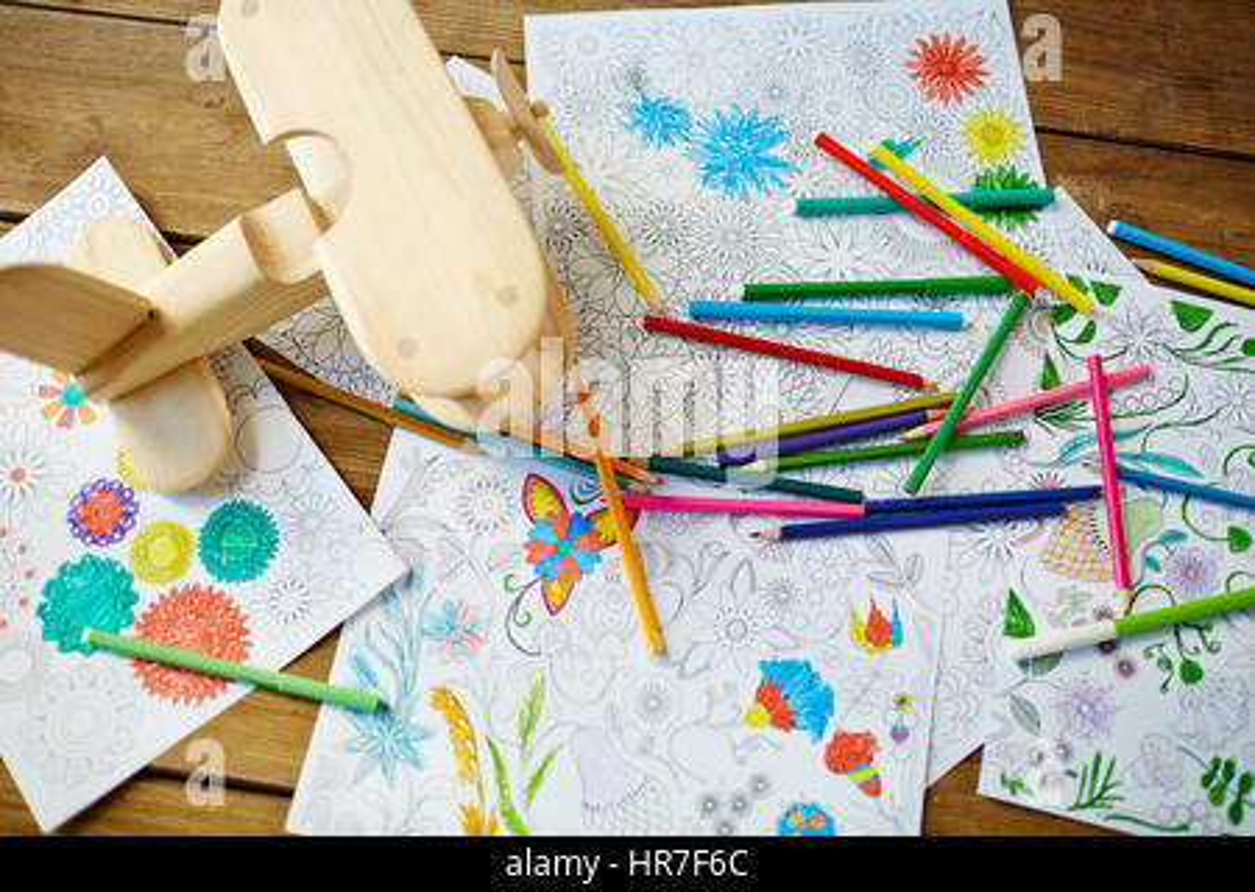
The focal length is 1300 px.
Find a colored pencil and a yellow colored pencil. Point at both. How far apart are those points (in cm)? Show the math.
Colored pencil: pixel (916, 519), depth ≈ 71.0 cm
Yellow colored pencil: pixel (620, 522), depth ≈ 69.9 cm
Offset in the image plane ≈ 16.1 cm
Depth offset = 71.0 − 69.9 = 1.1 cm
Straight-line distance = √(offset in the image plane² + depth offset²) = √(16.1² + 1.1²) = 16.1 cm
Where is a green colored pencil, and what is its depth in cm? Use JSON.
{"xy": [235, 673], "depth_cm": 67.6}
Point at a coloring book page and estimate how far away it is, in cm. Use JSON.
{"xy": [589, 678], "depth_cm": 68.8}
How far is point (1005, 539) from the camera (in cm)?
71.5
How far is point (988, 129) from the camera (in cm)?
78.7
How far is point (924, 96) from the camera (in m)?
0.791
